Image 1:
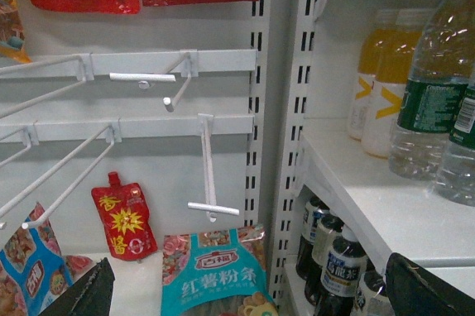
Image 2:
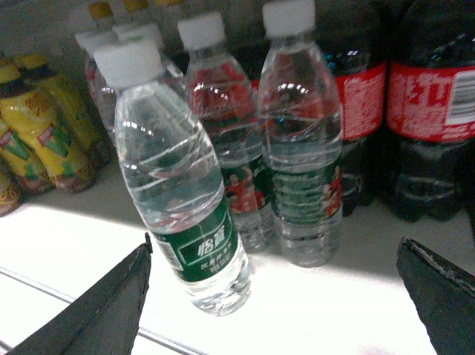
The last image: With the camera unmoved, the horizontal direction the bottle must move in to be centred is right.
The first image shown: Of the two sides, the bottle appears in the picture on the right.
